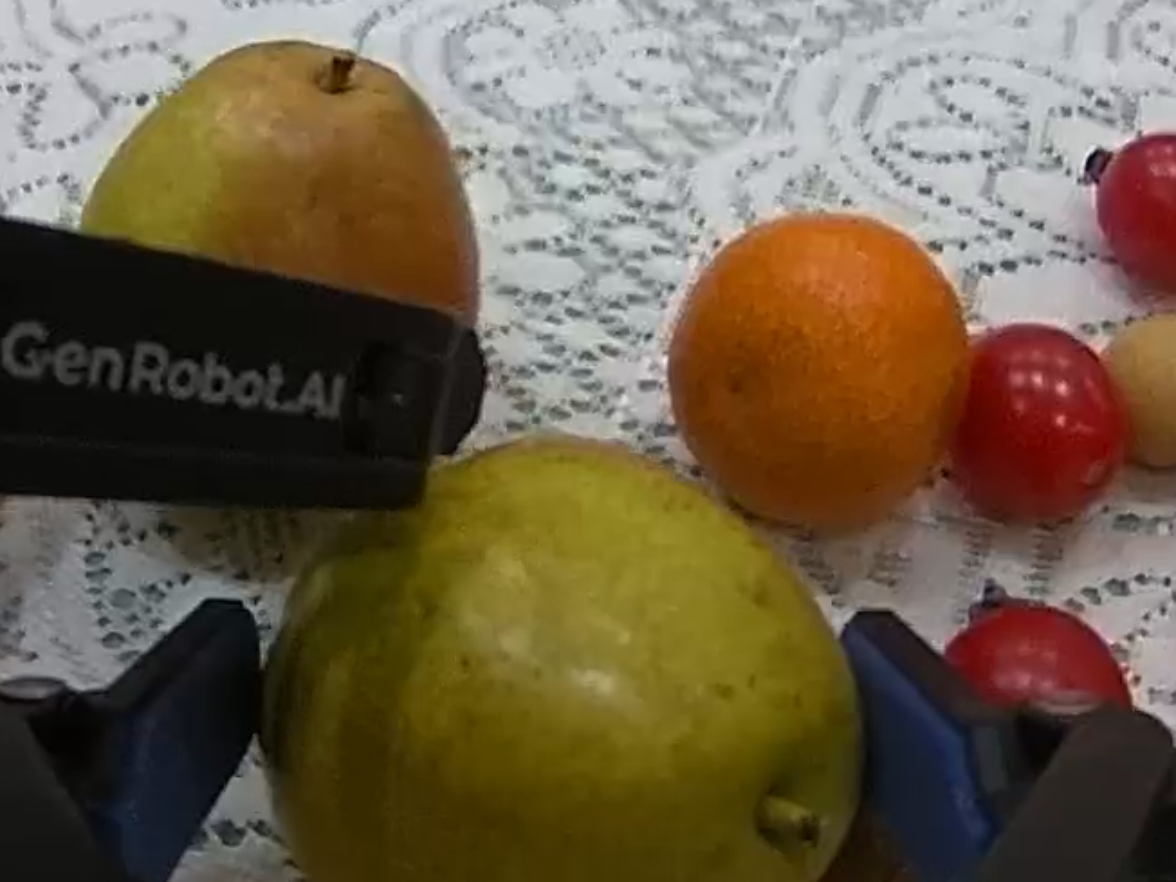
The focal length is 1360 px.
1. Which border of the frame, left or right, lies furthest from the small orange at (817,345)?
left
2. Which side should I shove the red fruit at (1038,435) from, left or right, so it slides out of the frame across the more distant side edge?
right
